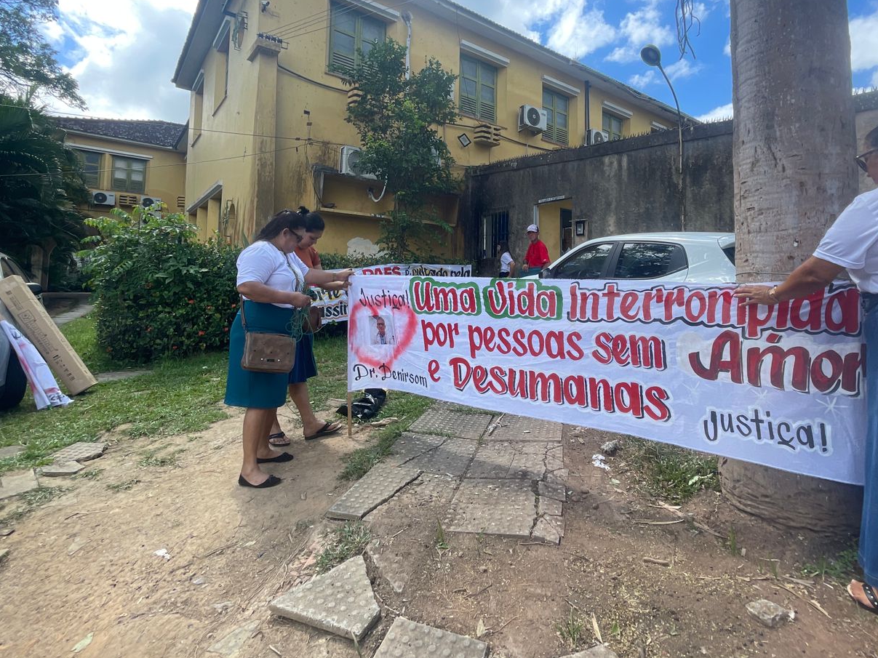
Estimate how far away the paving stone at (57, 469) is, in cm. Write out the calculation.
Opposite edges: (37, 472), (85, 467)
Actual size ≈ 33.0 cm
Size in pixels = sqrt((85 - 37)^2 + (472 - 467)^2) = 48 px
Focal length ≈ 480 px
Depth = focal length * actual size / size in pixels = 480 * 33.0 / 48 = 330.0 cm
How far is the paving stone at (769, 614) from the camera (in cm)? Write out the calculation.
Opposite edges: (748, 602), (786, 623)
Actual size ≈ 15.2 cm
Size in pixels = sqrt((786 - 748)^2 + (623 - 602)^2) = 43 px
Depth = focal length * actual size / size in pixels = 480 * 15.2 / 43 = 169.7 cm
